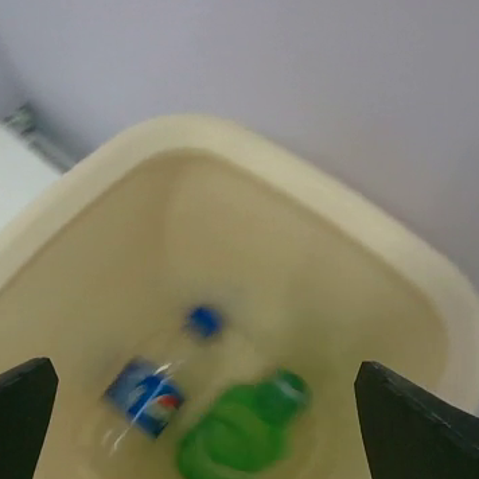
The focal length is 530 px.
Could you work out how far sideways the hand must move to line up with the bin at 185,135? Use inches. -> Left 0.6 inches.
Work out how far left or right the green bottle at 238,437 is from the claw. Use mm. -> Right 17 millimetres.
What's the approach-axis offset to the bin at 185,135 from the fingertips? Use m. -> 0.151 metres.
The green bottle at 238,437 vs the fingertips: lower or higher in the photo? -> Lower.
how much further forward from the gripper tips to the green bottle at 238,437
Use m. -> 0.103 metres.
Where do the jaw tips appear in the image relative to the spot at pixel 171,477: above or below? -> Above.
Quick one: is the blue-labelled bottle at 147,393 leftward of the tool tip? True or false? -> True.
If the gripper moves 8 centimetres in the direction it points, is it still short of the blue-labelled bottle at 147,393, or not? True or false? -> True.
